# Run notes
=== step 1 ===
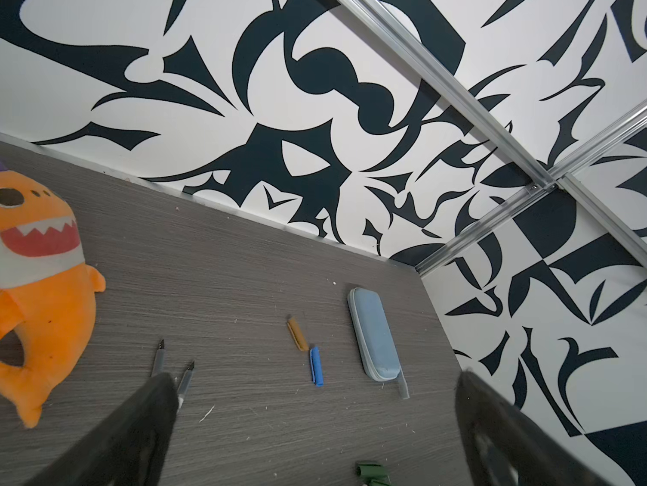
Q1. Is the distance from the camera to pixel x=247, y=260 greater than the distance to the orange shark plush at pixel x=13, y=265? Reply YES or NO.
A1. YES.

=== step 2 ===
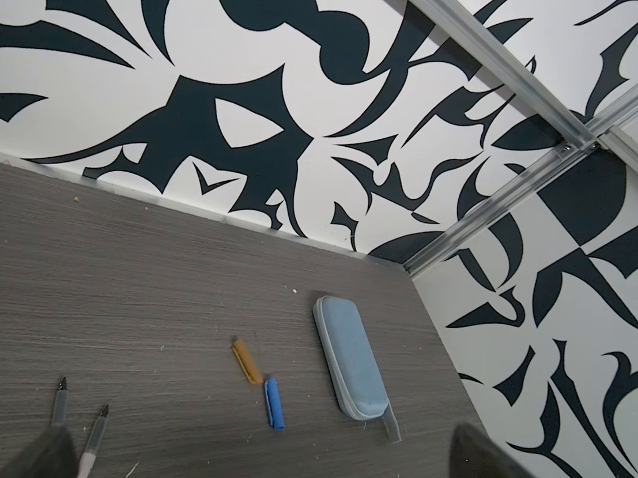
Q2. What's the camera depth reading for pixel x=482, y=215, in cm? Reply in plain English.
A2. The camera sees pixel x=482, y=215 at a depth of 92.7 cm.

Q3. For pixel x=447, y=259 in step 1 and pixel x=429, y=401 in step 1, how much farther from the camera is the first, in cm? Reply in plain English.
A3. The additional distance from the camera to pixel x=447, y=259 in step 1, beyond pixel x=429, y=401 in step 1, is 30.8 cm.

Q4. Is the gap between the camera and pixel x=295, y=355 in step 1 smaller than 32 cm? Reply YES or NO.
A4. NO.

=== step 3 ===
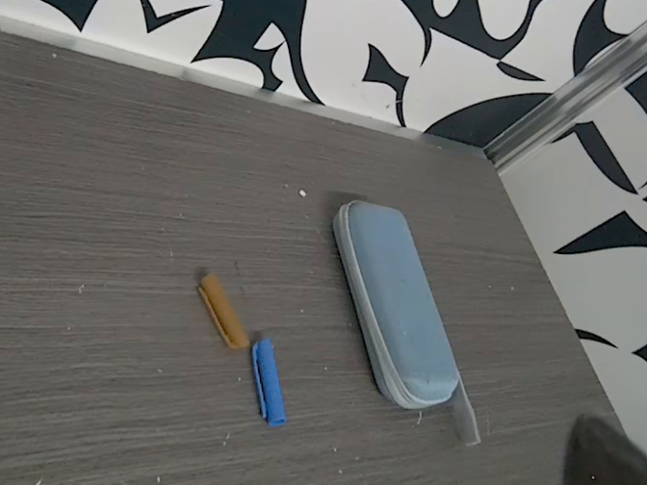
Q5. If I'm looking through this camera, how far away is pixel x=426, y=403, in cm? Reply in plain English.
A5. Pixel x=426, y=403 is at a depth of 59.3 cm.

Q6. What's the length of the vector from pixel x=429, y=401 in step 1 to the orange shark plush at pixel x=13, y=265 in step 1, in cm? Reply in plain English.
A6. Straight-line distance, pixel x=429, y=401 in step 1 to the orange shark plush at pixel x=13, y=265 in step 1: 70.8 cm.

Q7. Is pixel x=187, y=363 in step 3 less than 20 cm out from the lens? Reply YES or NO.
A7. NO.

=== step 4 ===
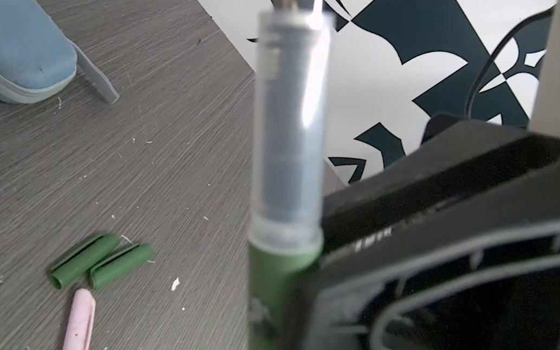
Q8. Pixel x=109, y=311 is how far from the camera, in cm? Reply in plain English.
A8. The depth of pixel x=109, y=311 is 28.3 cm.

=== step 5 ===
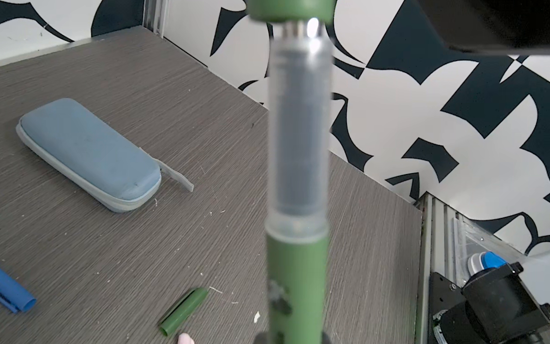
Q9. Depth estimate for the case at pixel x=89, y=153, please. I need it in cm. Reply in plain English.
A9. The depth of the case at pixel x=89, y=153 is 38.1 cm.

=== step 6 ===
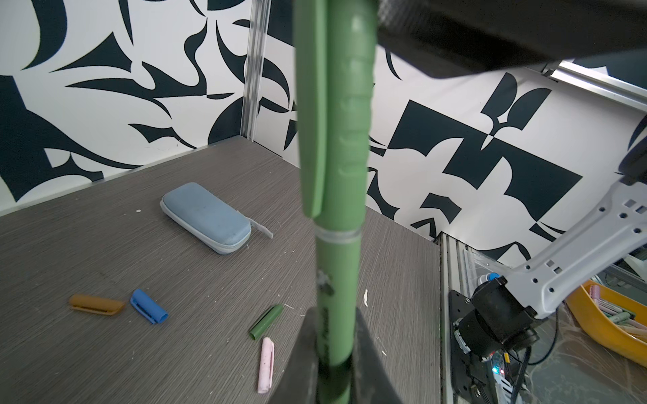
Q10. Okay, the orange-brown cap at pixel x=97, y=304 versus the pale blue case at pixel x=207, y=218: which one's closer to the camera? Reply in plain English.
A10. For the orange-brown cap at pixel x=97, y=304 versus the pale blue case at pixel x=207, y=218, closer to the camera is the orange-brown cap.

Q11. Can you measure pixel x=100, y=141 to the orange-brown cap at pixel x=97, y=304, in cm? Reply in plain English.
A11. The Euclidean distance from pixel x=100, y=141 to the orange-brown cap at pixel x=97, y=304 measures 32.4 cm.

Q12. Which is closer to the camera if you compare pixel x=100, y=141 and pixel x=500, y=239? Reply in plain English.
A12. Comparing pixel x=100, y=141 and pixel x=500, y=239, the smaller distance from the camera belongs to pixel x=100, y=141.

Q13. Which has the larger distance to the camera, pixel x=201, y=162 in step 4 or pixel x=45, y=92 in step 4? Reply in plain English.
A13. Measured from the camera, the farther of pixel x=201, y=162 in step 4 and pixel x=45, y=92 in step 4 is pixel x=201, y=162 in step 4.

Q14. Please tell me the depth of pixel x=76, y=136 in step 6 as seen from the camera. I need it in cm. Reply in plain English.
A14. Pixel x=76, y=136 in step 6 is at a depth of 41.3 cm.

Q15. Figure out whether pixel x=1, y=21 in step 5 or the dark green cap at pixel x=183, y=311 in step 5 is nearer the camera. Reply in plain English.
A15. Checking the dark green cap at pixel x=183, y=311 in step 5 against pixel x=1, y=21 in step 5, the one with less depth is the dark green cap at pixel x=183, y=311 in step 5.

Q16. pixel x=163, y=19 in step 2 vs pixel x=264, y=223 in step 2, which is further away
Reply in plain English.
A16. Comparing how far pixel x=163, y=19 in step 2 and pixel x=264, y=223 in step 2 are from the camera, the farther is pixel x=264, y=223 in step 2.

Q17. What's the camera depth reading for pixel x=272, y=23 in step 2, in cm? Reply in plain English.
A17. The camera's distance to pixel x=272, y=23 in step 2 comes out to 45.8 cm.

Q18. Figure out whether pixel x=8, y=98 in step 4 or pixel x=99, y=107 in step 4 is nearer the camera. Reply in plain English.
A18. From the camera's viewpoint, the closer of pixel x=99, y=107 in step 4 and pixel x=8, y=98 in step 4 is pixel x=8, y=98 in step 4.

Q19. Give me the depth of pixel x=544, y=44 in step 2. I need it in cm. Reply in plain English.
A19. The range from the camera to pixel x=544, y=44 in step 2 is 62.8 cm.

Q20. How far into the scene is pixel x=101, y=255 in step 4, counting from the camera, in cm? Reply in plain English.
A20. The estimated depth of pixel x=101, y=255 in step 4 from the camera is 29.1 cm.

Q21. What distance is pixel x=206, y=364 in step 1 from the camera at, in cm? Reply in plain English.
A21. The z-distance from the camera to pixel x=206, y=364 in step 1 is 39.7 cm.

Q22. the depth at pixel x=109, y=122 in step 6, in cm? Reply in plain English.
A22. The camera depth at pixel x=109, y=122 in step 6 is 45.0 cm.

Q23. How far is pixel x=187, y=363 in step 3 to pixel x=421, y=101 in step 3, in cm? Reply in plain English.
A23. The distance separating pixel x=187, y=363 in step 3 and pixel x=421, y=101 in step 3 is roughly 50.4 cm.

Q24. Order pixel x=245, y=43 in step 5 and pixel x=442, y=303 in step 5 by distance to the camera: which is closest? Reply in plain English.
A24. Looking at pixel x=245, y=43 in step 5 and pixel x=442, y=303 in step 5, what sits nearer the lens is pixel x=442, y=303 in step 5.

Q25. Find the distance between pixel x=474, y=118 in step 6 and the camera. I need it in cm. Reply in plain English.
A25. Pixel x=474, y=118 in step 6 has a depth from the camera of 55.2 cm.

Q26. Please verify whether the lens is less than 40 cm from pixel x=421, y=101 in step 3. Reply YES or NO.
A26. NO.

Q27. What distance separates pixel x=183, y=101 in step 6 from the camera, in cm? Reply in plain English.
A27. From the lens, pixel x=183, y=101 in step 6 is about 57.2 cm away.

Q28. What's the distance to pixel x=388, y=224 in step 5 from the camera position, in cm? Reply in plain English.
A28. The z-distance from the camera to pixel x=388, y=224 in step 5 is 56.3 cm.

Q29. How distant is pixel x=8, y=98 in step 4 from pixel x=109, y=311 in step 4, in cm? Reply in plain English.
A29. The real-world distance between pixel x=109, y=311 in step 4 and pixel x=8, y=98 in step 4 is approximately 17.8 cm.

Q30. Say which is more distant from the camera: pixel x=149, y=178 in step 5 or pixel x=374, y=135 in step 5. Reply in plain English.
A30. Of pixel x=149, y=178 in step 5 and pixel x=374, y=135 in step 5, the one with the larger depth is pixel x=374, y=135 in step 5.

